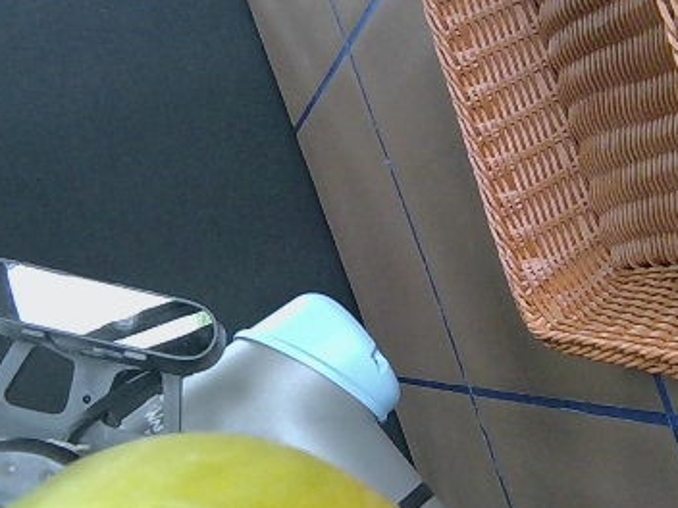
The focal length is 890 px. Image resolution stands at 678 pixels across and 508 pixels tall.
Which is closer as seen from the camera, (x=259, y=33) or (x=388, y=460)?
(x=388, y=460)

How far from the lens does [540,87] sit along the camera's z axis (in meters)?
0.562

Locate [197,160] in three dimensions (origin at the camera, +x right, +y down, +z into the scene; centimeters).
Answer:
(-21.7, -14.3, 138.5)

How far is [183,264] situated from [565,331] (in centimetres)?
91.2

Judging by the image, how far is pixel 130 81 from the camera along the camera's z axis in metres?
1.372

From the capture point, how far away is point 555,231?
0.573 meters

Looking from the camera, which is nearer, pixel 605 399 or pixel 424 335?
pixel 605 399

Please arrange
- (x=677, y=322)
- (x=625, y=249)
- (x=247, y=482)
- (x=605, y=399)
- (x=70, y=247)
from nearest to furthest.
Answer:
(x=247, y=482) → (x=677, y=322) → (x=625, y=249) → (x=605, y=399) → (x=70, y=247)

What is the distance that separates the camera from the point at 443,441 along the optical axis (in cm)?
115.5

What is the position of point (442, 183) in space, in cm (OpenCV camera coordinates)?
(9.8, -6.6, 84.1)

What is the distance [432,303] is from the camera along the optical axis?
99.6cm

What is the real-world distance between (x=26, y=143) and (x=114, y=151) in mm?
126

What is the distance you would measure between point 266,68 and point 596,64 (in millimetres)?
951

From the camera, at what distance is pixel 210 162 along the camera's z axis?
4.554 feet

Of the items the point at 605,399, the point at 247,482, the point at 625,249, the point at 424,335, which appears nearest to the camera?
the point at 247,482

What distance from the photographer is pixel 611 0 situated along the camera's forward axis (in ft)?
1.576

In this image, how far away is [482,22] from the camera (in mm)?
562

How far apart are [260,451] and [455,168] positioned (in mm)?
665

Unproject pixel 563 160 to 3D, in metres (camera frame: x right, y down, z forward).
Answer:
(0.143, -0.060, 0.566)

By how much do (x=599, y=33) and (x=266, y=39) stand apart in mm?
917

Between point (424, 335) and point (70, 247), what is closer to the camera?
point (424, 335)

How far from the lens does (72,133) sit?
1.354 m

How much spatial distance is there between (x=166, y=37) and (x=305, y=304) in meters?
0.955
